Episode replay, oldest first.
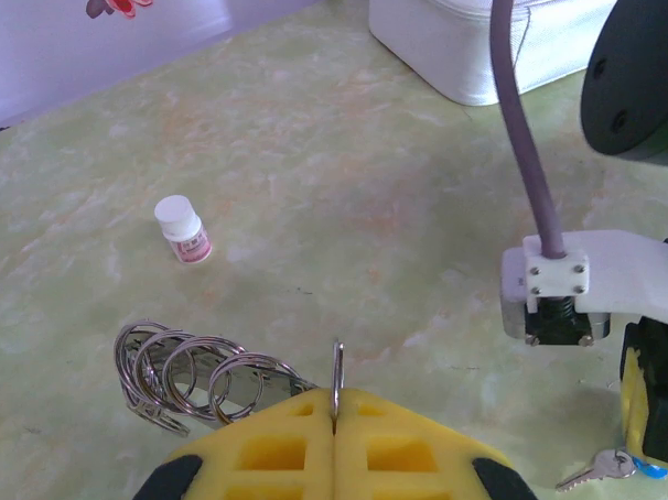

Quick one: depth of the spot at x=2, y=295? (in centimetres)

32.7

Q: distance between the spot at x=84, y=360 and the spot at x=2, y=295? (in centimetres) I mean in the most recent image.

10.0

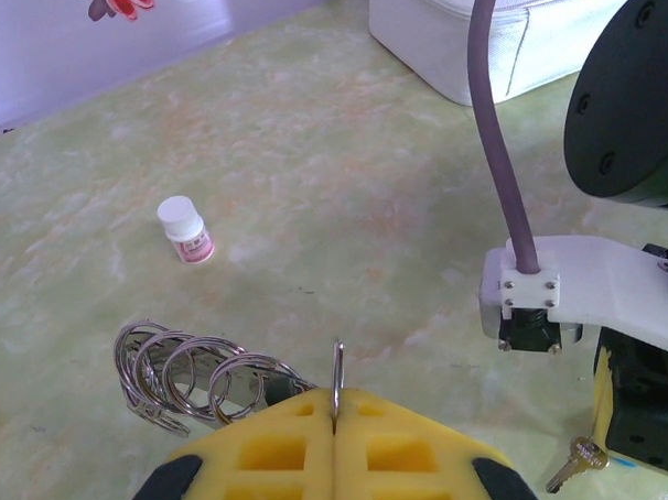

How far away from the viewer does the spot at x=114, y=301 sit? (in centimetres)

32.2

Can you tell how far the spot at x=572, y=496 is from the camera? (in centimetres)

23.1

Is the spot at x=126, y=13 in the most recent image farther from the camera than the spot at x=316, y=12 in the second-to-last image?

No

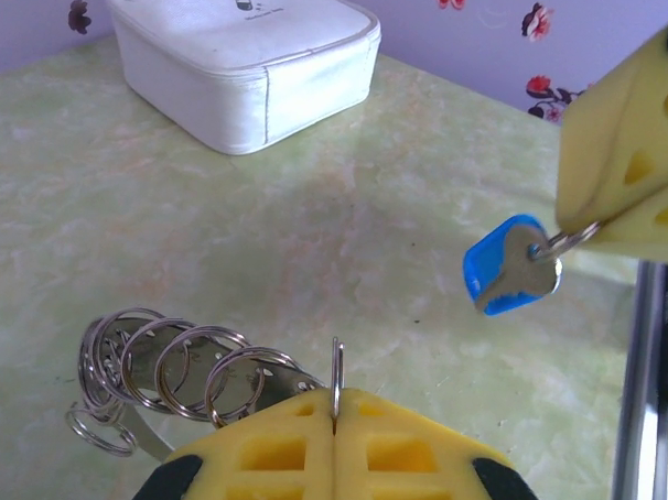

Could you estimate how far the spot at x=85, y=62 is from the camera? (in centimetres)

53.3

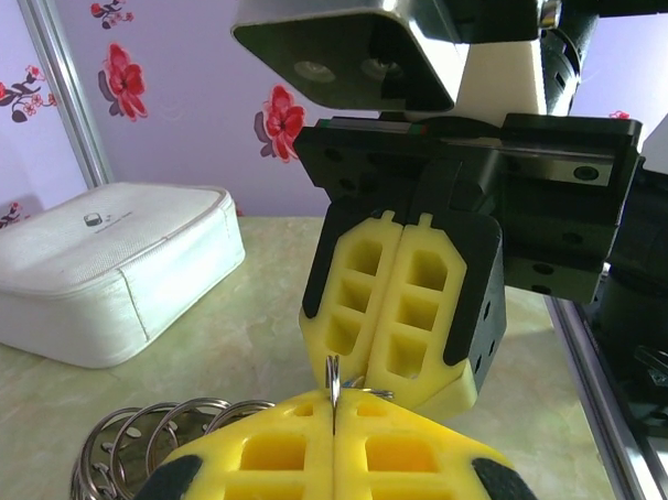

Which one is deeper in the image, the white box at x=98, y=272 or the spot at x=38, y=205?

spot at x=38, y=205

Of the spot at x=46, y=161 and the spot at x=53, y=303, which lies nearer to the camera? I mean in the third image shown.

spot at x=53, y=303

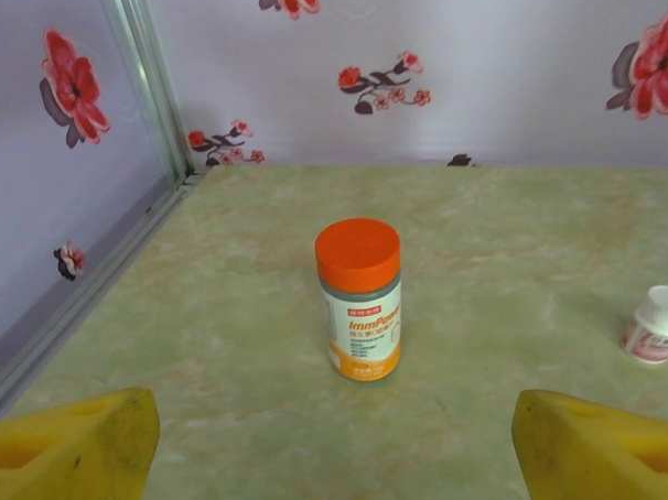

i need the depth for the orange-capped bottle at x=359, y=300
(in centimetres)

25.5

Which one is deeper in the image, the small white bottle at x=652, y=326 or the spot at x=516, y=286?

spot at x=516, y=286

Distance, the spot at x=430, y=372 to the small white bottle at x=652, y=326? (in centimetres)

14.8

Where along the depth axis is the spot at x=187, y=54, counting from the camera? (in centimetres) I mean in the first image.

52.6

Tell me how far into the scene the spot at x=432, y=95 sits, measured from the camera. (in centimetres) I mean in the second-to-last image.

10.6

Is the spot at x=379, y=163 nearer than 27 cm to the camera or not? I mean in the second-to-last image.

Yes

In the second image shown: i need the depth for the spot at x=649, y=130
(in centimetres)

10.5

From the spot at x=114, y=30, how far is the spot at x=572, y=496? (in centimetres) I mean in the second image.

59.6

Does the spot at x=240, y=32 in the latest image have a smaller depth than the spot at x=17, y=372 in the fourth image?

No

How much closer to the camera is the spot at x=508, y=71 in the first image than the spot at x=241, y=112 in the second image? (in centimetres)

30.4

